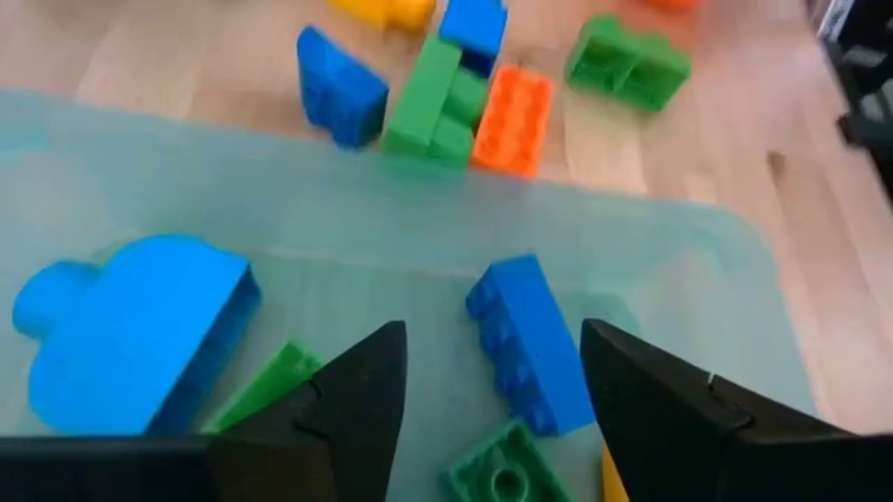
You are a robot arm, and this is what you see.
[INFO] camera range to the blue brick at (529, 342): 16 cm
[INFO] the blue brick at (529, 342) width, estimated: 3 cm
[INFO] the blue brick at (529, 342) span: 6 cm
